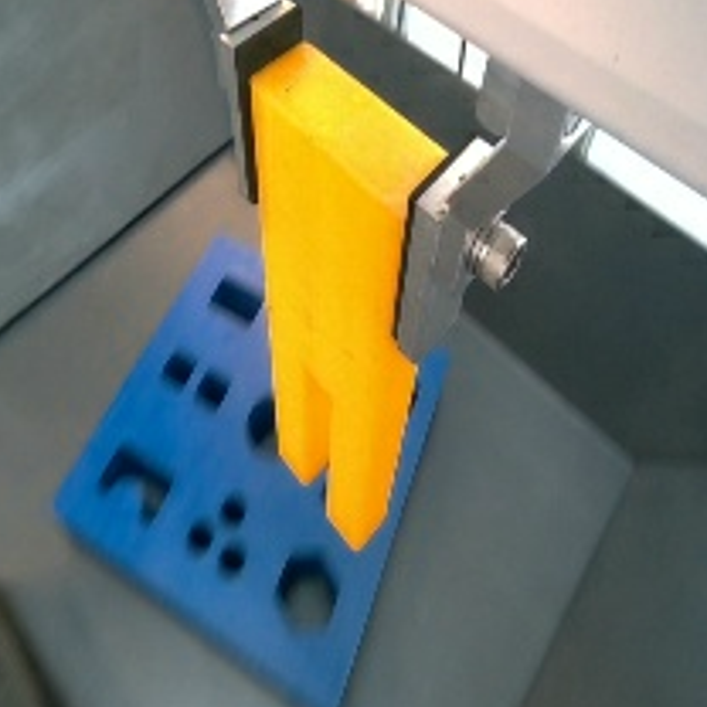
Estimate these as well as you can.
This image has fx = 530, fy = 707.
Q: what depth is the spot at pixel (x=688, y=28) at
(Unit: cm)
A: 6.0 centimeters
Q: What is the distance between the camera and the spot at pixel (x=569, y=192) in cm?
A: 42.3 centimeters
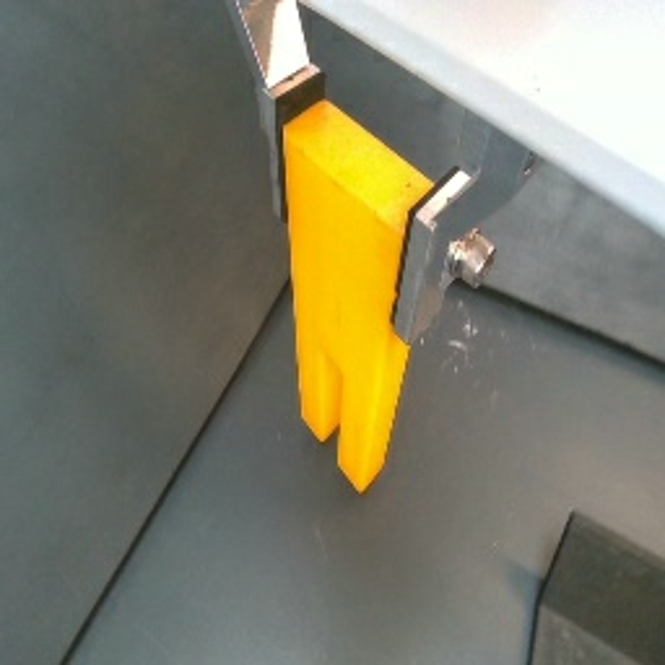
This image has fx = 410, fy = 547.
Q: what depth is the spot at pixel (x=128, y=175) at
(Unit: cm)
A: 24.3 centimeters
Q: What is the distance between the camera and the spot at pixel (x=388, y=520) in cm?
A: 23.6 centimeters
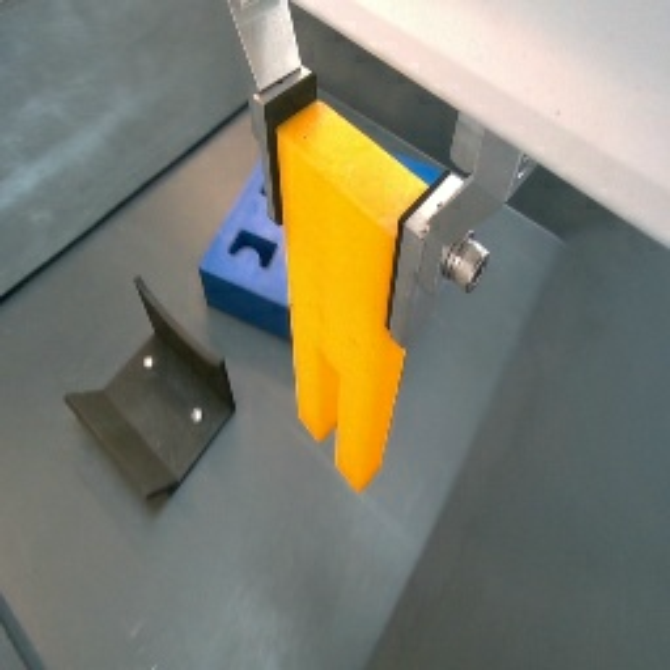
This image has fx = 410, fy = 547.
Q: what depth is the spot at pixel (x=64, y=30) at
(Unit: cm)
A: 51.5 centimeters
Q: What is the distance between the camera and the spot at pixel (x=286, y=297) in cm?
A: 43.0 centimeters
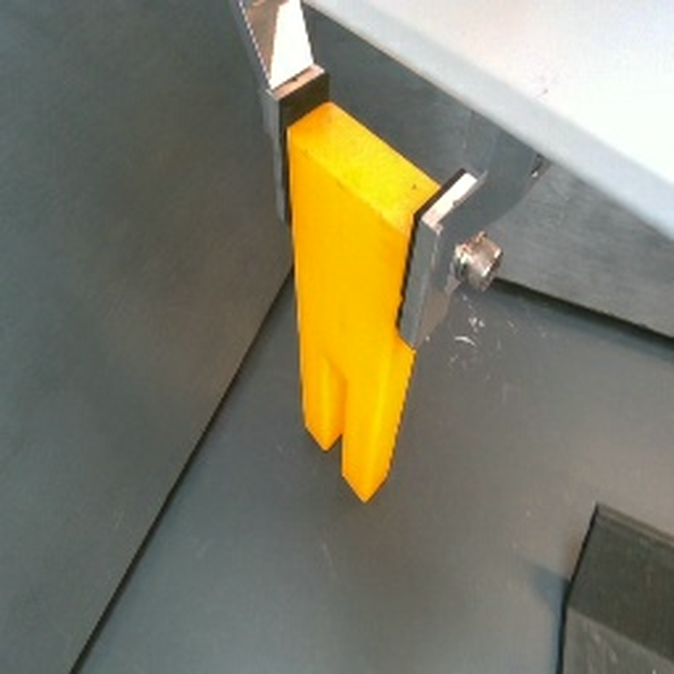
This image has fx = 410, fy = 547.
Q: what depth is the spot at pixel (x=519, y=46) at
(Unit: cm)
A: 6.8 centimeters
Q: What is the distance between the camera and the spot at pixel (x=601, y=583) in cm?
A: 18.8 centimeters
